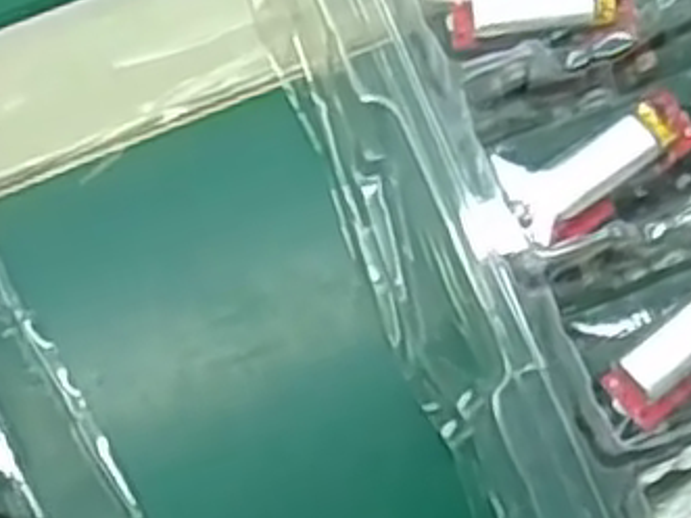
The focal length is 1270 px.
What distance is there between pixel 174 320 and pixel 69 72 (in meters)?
0.071

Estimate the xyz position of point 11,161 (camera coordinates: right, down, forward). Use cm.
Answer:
(-8.3, -2.4, 32.4)

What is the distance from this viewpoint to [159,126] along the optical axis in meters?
0.326

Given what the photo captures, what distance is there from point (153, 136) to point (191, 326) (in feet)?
0.165

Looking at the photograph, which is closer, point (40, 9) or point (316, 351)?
point (316, 351)

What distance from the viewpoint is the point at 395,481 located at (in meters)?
0.292

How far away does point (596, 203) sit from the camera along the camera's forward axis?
288 mm

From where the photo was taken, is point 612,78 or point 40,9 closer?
point 612,78

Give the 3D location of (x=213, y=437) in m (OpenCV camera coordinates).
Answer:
(-0.031, 0.042, 0.300)

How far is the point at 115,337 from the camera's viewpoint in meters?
0.312

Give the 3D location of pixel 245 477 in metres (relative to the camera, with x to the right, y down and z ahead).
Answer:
(-0.023, 0.051, 0.296)

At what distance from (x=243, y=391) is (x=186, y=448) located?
0.061 feet

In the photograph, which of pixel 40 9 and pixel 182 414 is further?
pixel 40 9

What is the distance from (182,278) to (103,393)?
3.4cm

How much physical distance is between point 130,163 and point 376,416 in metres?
0.091

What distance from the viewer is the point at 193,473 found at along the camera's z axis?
29.8 centimetres

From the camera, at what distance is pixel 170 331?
312 millimetres

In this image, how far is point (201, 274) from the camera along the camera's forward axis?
0.316 metres

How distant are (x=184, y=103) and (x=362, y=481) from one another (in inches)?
4.18

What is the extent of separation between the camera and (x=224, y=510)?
295mm
